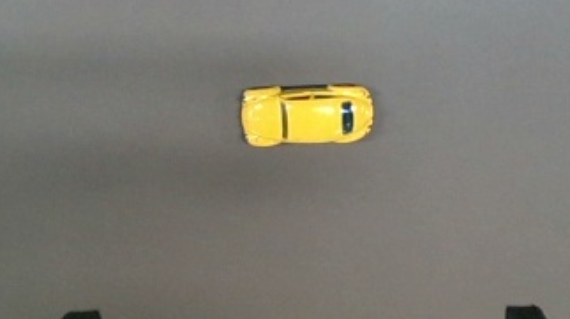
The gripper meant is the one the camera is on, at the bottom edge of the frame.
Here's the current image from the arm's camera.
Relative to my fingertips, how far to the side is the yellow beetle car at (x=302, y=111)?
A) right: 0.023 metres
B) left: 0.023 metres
B) left: 0.023 metres
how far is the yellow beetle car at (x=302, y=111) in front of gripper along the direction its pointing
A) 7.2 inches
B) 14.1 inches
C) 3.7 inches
B) 14.1 inches
